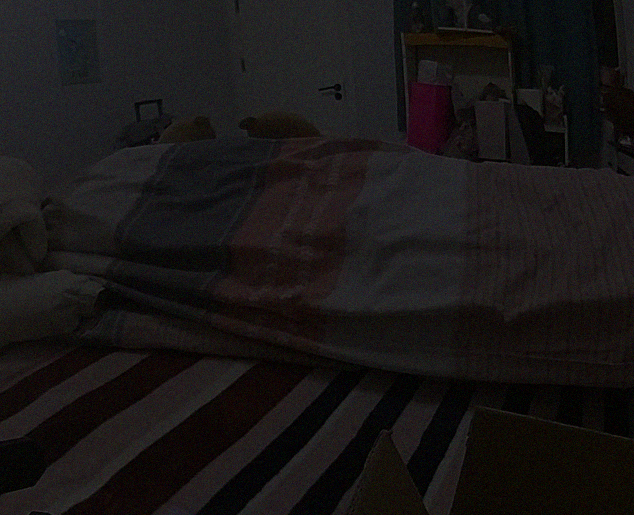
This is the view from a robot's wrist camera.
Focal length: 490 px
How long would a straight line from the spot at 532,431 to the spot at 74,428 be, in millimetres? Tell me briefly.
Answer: 479 millimeters or so.
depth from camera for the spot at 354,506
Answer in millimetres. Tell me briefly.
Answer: Depth: 166 millimeters.
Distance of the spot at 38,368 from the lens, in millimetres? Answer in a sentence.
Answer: It's about 619 millimeters away.
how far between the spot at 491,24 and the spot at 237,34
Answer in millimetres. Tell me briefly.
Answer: roughly 1852 millimeters
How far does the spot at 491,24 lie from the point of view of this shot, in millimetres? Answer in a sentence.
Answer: Its depth is about 2387 millimeters.
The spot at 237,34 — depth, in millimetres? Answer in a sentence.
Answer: I'd estimate 3395 millimeters.
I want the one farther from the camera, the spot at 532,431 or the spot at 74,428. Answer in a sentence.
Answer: The more distant is the spot at 74,428.
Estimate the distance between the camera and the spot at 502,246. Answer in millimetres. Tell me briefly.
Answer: 551 millimeters from the camera.
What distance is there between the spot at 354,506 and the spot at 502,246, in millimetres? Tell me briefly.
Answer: Somewhere around 450 millimeters.
